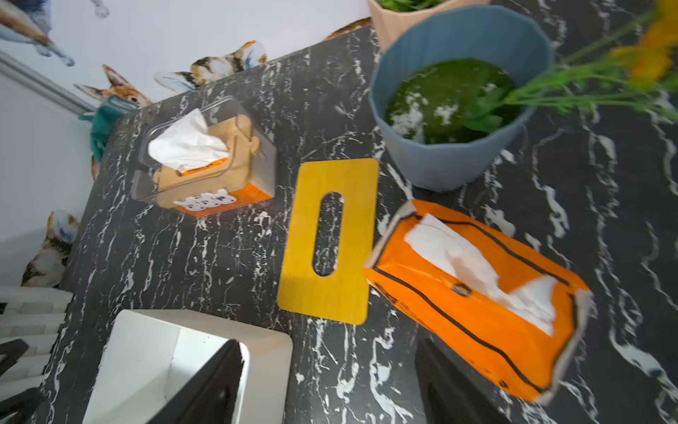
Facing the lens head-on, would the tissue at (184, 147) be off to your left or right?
right
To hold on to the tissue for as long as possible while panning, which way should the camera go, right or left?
left
